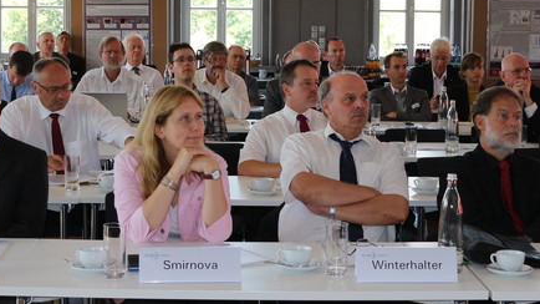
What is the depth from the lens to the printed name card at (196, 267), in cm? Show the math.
Edges: (138, 264), (241, 264)
Real size parallel to the image plane: about 31.2 cm
Apparent size = 241 - 138 = 103 px
Focal length: about 980 px
Distance = focal length * real size / apparent size = 980 * 31.2 / 103 = 296.9 cm
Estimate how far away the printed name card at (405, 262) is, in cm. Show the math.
Edges: (353, 264), (457, 264)
Real size parallel to the image plane: about 31.7 cm
Apparent size = 457 - 353 = 104 px
Distance = focal length * real size / apparent size = 980 * 31.7 / 104 = 298.7 cm
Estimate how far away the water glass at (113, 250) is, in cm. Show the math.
Edges: (114, 222), (116, 278)
Real size parallel to the image plane: about 17.2 cm
Apparent size = sqrt((116 - 114)^2 + (278 - 222)^2) = 56 px
Distance = focal length * real size / apparent size = 980 * 17.2 / 56 = 301.0 cm
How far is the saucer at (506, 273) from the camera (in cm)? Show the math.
Edges: (486, 269), (533, 270)
Real size parallel to the image plane: about 15.0 cm
Apparent size = sqrt((533 - 486)^2 + (270 - 269)^2) = 47 px
Distance = focal length * real size / apparent size = 980 * 15.0 / 47 = 312.8 cm
